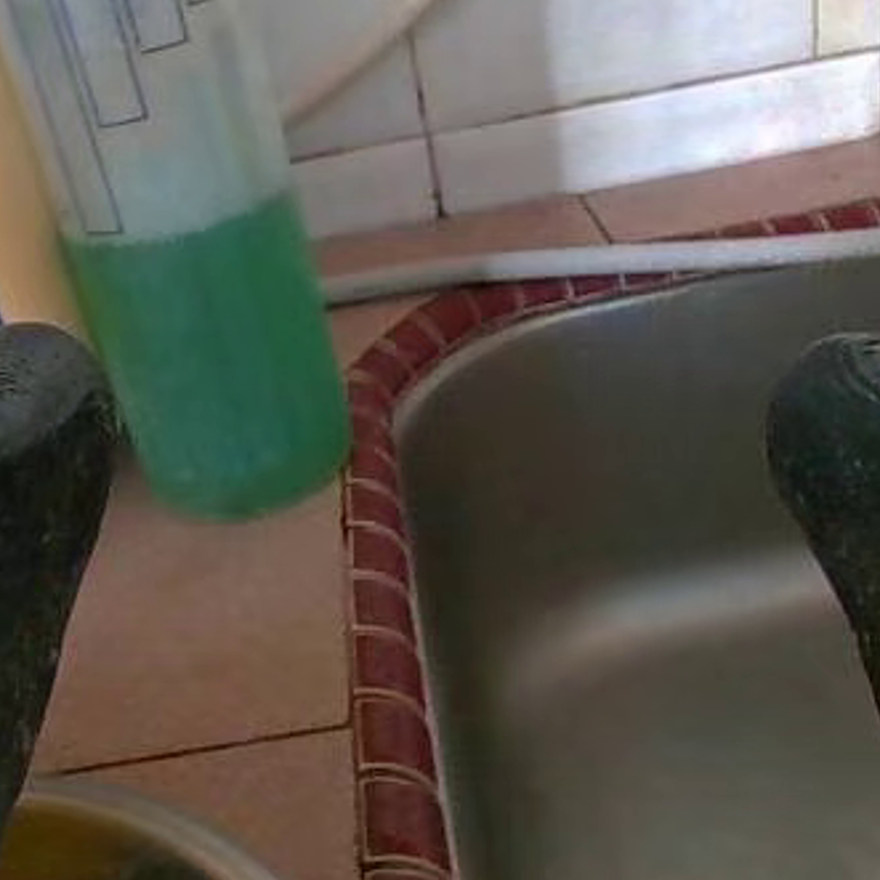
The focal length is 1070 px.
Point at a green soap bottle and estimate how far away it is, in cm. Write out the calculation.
Location: (176, 184)
Endpoints: (31, 119), (259, 57)
Apparent size = √((259 − 31)² + (119 − 57)²) = 236 px
True size ≈ 5.3 cm
Distance = focal length × true size ÷ apparent size = 1070 × 5.3 ÷ 236 = 24.0 cm
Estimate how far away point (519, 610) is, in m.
0.378
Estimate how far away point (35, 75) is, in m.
0.231
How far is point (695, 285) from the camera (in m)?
0.372
